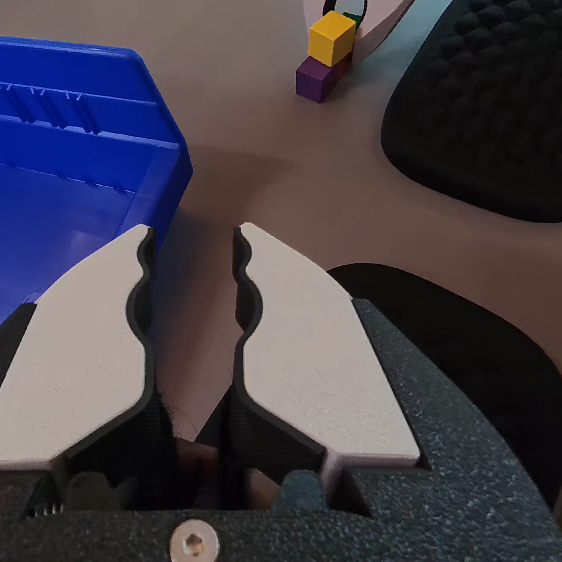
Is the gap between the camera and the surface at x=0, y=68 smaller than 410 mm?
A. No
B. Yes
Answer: B
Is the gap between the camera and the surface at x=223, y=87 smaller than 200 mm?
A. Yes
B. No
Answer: B
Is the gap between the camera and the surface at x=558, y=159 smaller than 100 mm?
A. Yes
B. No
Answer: B
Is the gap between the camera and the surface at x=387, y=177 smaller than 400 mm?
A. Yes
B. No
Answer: A
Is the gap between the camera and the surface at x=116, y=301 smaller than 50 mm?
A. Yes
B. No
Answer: B
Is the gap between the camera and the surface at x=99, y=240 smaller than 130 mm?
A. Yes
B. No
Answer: B
